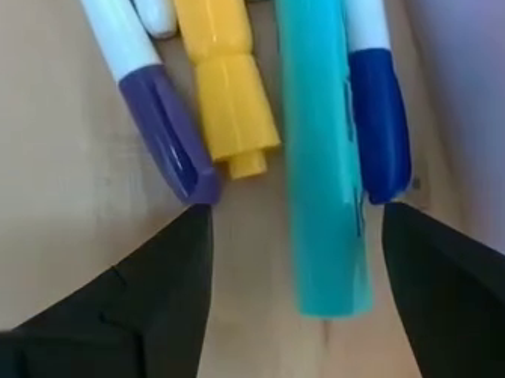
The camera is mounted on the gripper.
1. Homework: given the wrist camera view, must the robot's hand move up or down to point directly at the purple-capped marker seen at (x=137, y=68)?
Up.
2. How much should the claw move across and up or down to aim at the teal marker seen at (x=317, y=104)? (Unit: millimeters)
Right: 2mm, up: 25mm.
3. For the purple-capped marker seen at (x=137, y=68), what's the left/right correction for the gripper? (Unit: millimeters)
Left: 40mm.
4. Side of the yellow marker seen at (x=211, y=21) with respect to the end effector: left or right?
Left.
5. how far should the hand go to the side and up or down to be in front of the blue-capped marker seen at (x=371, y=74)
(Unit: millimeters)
Right: 16mm, up: 31mm.
